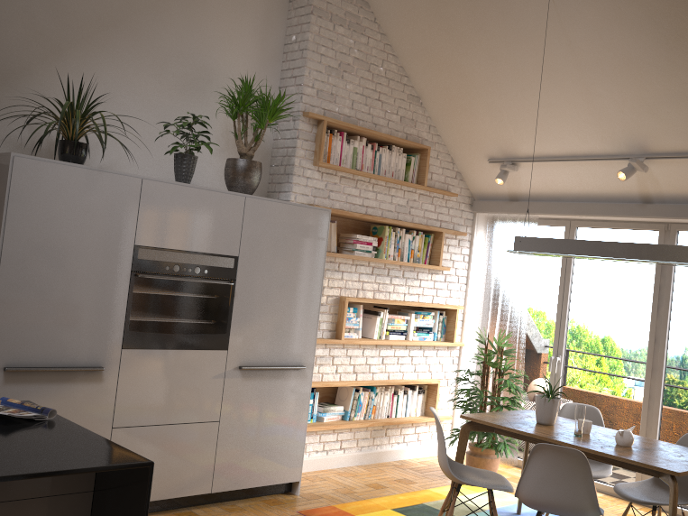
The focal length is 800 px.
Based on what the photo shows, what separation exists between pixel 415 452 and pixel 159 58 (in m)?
3.99

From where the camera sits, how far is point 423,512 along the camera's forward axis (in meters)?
5.46

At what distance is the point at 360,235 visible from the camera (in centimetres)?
654

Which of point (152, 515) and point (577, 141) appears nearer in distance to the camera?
point (152, 515)

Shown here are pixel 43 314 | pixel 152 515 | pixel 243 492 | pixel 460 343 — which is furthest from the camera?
pixel 460 343

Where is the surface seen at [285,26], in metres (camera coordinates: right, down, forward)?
(-0.46, -1.81, 6.21)

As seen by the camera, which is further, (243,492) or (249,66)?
(249,66)

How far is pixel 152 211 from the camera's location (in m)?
4.64

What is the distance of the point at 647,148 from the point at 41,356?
4.41 m

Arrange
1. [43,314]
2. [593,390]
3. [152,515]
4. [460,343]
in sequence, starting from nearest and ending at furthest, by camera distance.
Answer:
[43,314], [152,515], [593,390], [460,343]

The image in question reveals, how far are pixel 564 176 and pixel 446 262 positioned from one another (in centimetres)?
134

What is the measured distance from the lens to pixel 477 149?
6.99 m

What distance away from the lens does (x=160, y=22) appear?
546cm

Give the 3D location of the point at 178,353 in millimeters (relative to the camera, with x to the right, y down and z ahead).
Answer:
(-1001, 573, 4829)

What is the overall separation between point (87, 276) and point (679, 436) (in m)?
4.61

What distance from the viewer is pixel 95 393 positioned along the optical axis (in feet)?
14.7

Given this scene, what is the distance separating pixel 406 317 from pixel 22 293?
3641 millimetres

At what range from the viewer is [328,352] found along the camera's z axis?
20.9ft

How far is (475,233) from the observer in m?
7.54

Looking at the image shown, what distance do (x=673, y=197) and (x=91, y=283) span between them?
4.32 m

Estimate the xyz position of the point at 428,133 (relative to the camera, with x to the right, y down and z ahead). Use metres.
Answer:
(0.75, -1.09, 7.02)

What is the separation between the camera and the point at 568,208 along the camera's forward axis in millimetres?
6735

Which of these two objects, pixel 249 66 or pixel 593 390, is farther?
pixel 593 390
